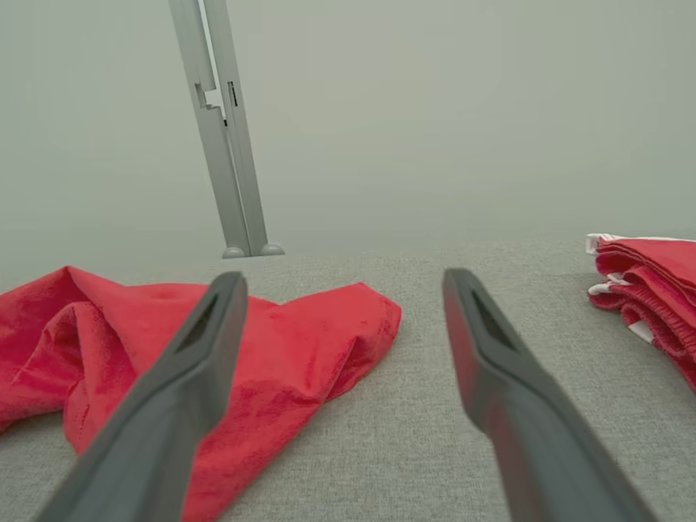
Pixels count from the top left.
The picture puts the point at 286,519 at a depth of 231 mm.
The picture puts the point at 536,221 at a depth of 779 mm.
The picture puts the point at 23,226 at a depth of 828 mm.
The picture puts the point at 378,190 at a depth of 767 mm.
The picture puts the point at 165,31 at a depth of 676 mm.
